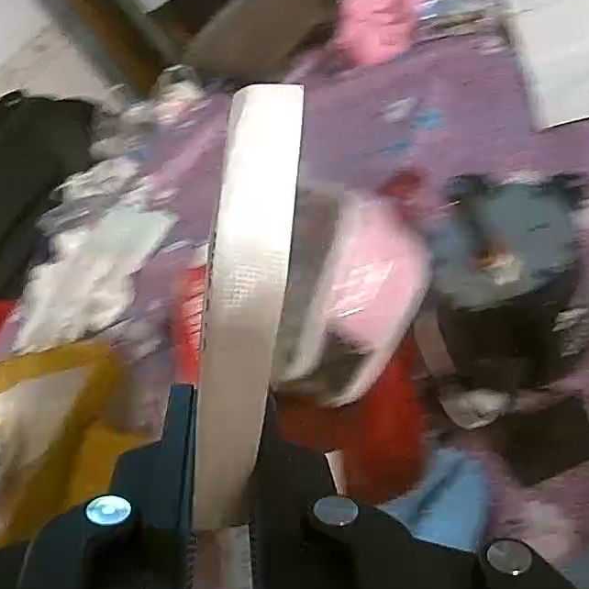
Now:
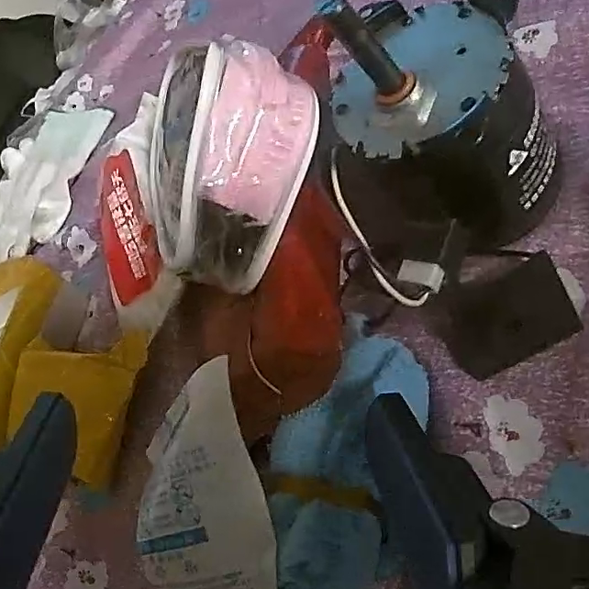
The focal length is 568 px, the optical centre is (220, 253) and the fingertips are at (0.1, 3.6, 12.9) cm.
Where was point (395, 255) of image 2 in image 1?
[467, 385]
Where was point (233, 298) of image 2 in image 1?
[321, 408]
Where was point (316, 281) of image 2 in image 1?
[404, 401]
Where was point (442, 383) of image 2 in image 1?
[496, 488]
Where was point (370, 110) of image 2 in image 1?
[462, 269]
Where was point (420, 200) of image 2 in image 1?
[489, 343]
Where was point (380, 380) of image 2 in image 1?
[452, 484]
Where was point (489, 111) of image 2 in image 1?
[556, 281]
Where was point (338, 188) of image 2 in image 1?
[419, 325]
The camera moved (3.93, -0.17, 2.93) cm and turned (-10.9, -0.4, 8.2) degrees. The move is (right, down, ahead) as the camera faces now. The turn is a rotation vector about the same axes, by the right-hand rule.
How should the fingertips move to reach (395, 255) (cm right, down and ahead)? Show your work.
Same point in image 1: (467, 385)
Lens distortion: too large to triangulate
Estimated depth ≈ 15.7 cm
Right of the camera ≈ 5.0 cm
Down from the camera ≈ 0.1 cm
From the fingertips = (right, down, depth) − fingertips = (5.0, 0.1, 15.7) − (0.1, 3.6, 12.9) = (4.9, -3.5, 2.8) cm
Between the fingers? no
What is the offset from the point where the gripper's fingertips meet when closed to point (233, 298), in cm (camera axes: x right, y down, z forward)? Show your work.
Same point in image 1: (321, 408)
Lens distortion: small
Without the rotation = (321, 408) rotated by (10.9, 0.4, -8.2) degrees = (335, 281)
Shift in x = 335 − 233 = 102 px
Pixels from centre = 335 − 220 = 115 px
Depth = (focal length × move right − pixels from centre × move ahead) ÷ shift = (568 × 3.93 − 115 × 2.93) ÷ 102 = (2232.24 − 336.95) ÷ 102 = 1895.29 ÷ 102 = 18.6 cm
Right of the camera = (x − centre x) × depth ÷ focal length = (233 − 220) × 18.6 ÷ 568 = 0.4 cm
Down from the camera = (y − centre y) × depth ÷ focal length = (298 − 253) × 18.6 ÷ 568 = 1.5 cm
From the fingertips = (right, down, depth) − fingertips = (0.4, 1.5, 18.6) − (0.1, 3.6, 12.9) = (0.3, -2.1, 5.7) cm
Between the fingers? no
